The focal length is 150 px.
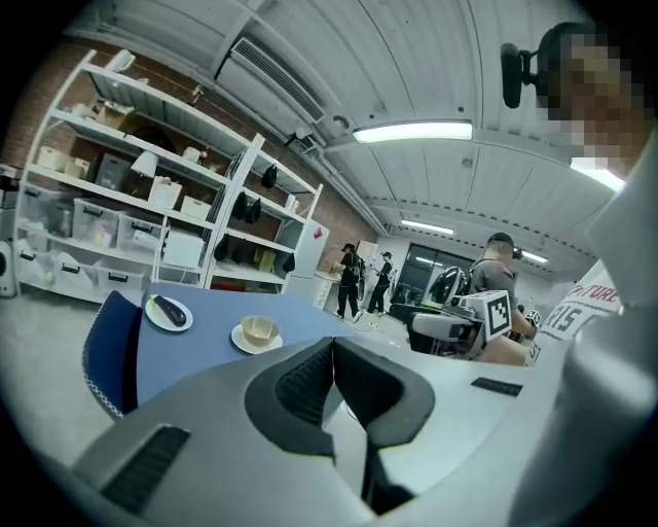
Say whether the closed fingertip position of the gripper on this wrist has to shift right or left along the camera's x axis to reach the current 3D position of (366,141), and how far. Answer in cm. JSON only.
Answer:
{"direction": "right", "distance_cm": 40.6}

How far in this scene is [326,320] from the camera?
74.9 centimetres

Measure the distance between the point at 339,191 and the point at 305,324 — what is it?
2957 mm

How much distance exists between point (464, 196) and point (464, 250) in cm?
259.1

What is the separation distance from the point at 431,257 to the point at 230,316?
5.294 metres

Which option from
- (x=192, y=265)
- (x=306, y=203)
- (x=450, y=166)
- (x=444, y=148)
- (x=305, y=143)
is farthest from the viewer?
(x=306, y=203)

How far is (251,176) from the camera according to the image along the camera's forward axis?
70.83 inches

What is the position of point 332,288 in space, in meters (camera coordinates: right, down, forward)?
(0.065, 0.570, 3.206)

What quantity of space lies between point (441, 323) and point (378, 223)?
14.023 feet

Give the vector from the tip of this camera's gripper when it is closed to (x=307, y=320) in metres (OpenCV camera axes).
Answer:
(-0.106, 0.216, 0.568)

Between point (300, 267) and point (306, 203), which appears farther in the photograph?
point (306, 203)

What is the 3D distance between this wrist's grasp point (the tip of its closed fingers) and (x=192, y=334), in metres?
0.430

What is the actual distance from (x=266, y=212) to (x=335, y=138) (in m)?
1.545

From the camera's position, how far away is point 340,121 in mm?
1299

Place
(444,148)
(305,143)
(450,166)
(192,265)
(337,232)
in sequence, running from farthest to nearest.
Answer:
(337,232) → (305,143) → (450,166) → (444,148) → (192,265)

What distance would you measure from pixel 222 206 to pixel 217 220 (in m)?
0.135

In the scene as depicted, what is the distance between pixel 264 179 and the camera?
4.535 ft

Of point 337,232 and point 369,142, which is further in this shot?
point 337,232

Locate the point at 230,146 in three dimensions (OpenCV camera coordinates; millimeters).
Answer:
(-1019, -1187, 1231)

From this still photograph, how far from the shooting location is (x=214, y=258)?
1.242m

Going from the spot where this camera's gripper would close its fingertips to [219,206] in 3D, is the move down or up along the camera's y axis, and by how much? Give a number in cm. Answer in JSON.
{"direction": "up", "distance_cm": 68.4}

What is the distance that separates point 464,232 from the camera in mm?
3183

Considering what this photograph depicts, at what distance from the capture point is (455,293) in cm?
73.5

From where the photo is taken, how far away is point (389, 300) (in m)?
4.731

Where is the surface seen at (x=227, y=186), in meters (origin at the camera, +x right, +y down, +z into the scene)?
(-0.934, -0.686, 1.202)

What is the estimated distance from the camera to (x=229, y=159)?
149.0 centimetres
